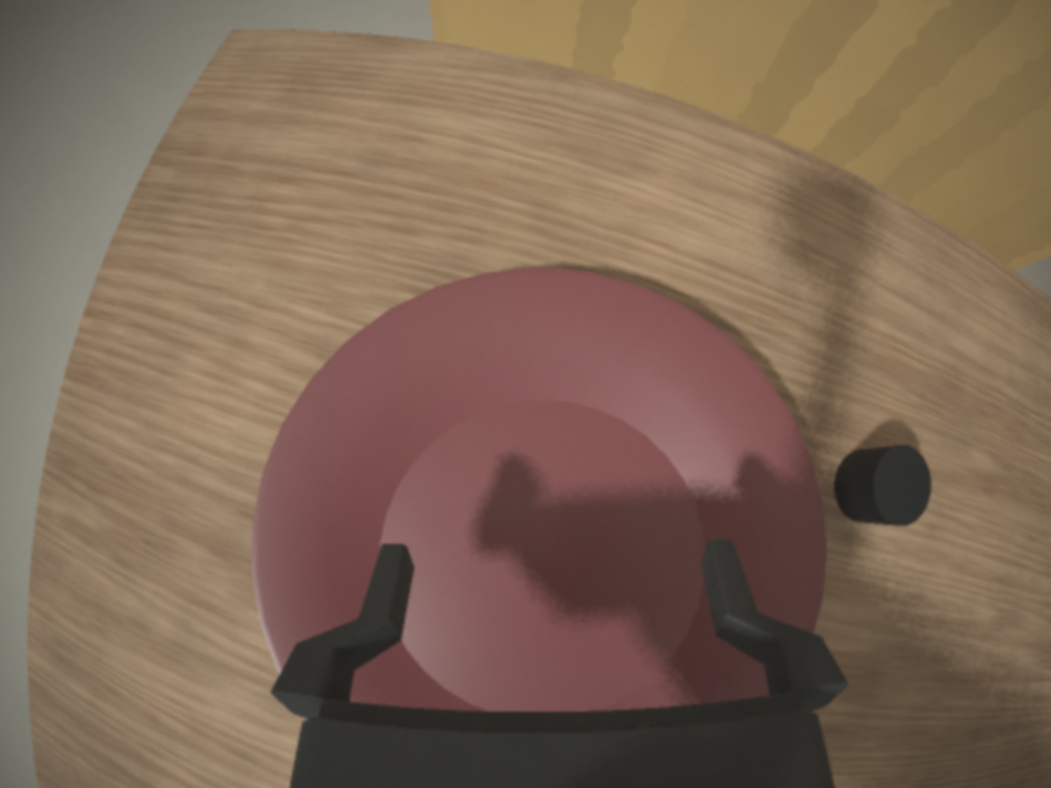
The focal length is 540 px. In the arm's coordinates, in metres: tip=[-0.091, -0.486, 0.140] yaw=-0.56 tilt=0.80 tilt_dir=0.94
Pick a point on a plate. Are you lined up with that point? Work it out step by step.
Plate: pixel (539, 498)
Spot straight below the gripper: (544, 536)
Offset right in the picture ≈ -0.002 m
Offset up in the picture ≈ 0.014 m
Picture right, in the arm's axes = (cos(yaw), sin(yaw)) = (cos(-0.56), sin(-0.56)) = (0.847, -0.531)
Picture up, in the arm's axes = (-sin(yaw), cos(yaw)) = (0.531, 0.847)
Move = offset right · picture right + offset up · picture up = -0.002 · (0.847, -0.531) + 0.014 · (0.531, 0.847) = (0.006, 0.013) m
Goal = tip + move = (-0.091, -0.486) + (0.006, 0.013) = (-0.085, -0.473) m
Length of the move = √(0.006² + 0.013²) = 0.014 m
Lined up (within 0.02 m)? 0.014 < 0.02, so yes
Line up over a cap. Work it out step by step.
Cap: pixel (884, 486)
Spot straight below the gripper: (544, 536)
Offset right in the picture ≈ 0.135 m
Offset up in the picture ≈ 0.016 m
Picture right, in the arm's axes = (cos(yaw), sin(yaw)) = (cos(-0.56), sin(-0.56)) = (0.847, -0.531)
Picture up, in the arm's axes = (-sin(yaw), cos(yaw)) = (0.531, 0.847)
Move = offset right · picture right + offset up · picture up = 0.135 · (0.847, -0.531) + 0.016 · (0.531, 0.847) = (0.123, -0.058) m
Goal = tip + move = (-0.091, -0.486) + (0.123, -0.058) = (0.032, -0.544) m
Length of the move = √(0.123² + (-0.058)²) = 0.136 m
Lined up before the move (within 0.02 m)? 0.136 ≥ 0.02, so no
